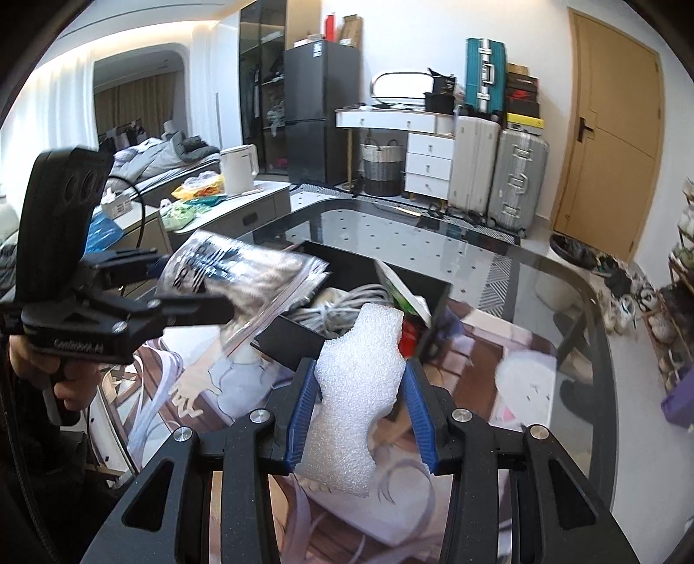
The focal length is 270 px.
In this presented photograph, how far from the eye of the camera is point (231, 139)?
255.2cm

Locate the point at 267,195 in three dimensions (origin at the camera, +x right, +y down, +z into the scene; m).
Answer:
(-0.400, -0.454, 1.040)

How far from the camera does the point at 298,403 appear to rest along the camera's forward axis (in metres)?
0.085

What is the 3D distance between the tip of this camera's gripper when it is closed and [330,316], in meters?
0.122

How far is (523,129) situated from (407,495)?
2.007 metres

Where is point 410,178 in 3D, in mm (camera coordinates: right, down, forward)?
(387, -939, 1867)

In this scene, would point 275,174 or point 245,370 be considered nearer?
point 245,370

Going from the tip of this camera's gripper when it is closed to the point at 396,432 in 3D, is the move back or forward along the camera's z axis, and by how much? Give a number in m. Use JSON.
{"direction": "forward", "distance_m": 0.076}

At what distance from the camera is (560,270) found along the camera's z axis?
451mm

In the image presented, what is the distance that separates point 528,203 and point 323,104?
1778 millimetres

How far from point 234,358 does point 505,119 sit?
1.999 meters

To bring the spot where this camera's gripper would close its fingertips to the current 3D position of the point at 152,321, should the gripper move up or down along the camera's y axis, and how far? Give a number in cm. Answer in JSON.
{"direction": "up", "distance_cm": 2.6}

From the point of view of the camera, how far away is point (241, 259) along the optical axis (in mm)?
154

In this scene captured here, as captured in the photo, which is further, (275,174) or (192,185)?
(275,174)

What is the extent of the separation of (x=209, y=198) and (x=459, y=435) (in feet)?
4.192

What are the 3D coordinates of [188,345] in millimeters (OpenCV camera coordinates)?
(-205, 53, 267)

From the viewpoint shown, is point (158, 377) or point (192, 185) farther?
point (192, 185)

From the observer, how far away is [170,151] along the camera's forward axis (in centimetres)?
134.7

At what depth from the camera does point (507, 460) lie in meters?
0.062

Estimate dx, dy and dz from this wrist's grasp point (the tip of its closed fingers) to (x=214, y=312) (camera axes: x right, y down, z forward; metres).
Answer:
(-0.085, -0.030, 0.008)

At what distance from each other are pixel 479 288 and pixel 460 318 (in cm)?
10.2

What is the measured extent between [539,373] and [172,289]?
36.0 cm

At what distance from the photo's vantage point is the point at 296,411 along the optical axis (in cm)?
8.1

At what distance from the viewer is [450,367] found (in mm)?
259

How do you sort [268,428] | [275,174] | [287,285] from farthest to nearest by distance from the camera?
[275,174] > [287,285] > [268,428]

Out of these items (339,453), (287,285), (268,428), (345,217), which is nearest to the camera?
(268,428)

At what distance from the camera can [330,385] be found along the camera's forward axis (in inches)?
4.27
